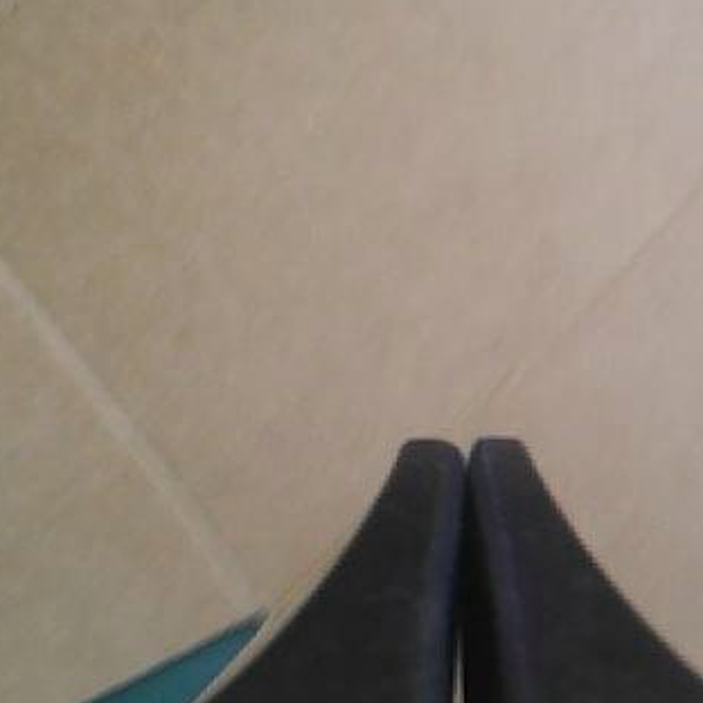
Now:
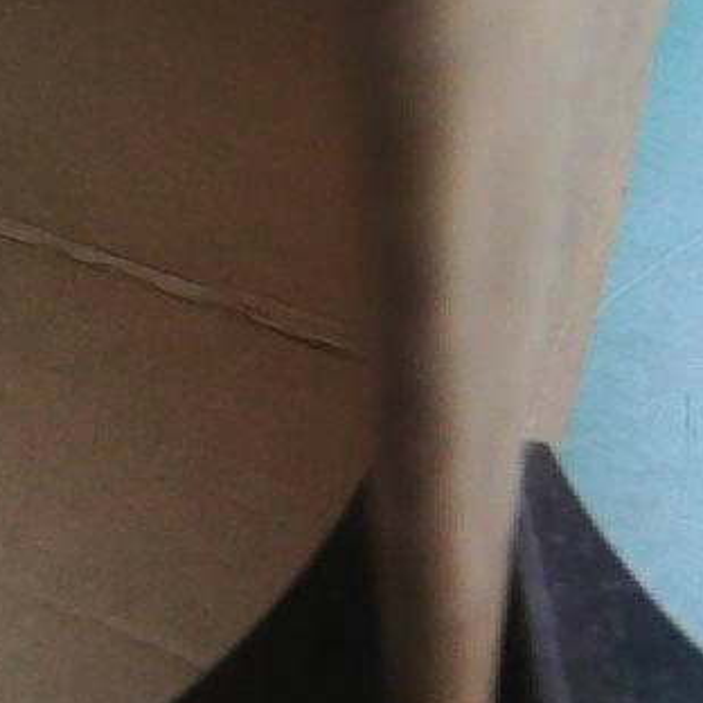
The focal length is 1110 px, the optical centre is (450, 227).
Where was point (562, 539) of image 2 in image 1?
on the gripper
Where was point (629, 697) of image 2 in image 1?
on the gripper
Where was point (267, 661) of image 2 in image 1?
on the gripper
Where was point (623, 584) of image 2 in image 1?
on the gripper
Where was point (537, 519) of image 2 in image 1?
on the gripper
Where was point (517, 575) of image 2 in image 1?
on the gripper
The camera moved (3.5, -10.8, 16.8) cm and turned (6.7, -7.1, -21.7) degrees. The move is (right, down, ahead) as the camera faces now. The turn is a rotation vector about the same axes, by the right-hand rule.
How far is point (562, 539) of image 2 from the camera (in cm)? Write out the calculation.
In image 1: it moves with the camera, so can't triangulate
Depth by eye ≈ 9.5 cm
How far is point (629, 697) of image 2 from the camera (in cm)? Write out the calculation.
In image 1: it moves with the camera, so can't triangulate
Depth by eye ≈ 7.3 cm
